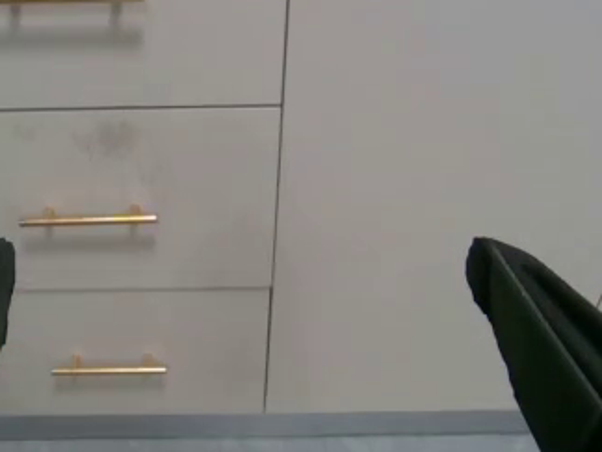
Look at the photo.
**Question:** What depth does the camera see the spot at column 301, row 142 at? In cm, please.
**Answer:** 66.2 cm

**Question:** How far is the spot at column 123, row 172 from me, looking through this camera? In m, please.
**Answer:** 0.638 m

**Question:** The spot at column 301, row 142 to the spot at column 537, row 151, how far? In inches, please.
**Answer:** 10.3 in

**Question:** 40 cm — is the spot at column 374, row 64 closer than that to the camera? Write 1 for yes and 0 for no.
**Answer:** 0

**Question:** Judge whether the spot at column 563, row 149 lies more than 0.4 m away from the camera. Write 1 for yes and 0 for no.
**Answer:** 1

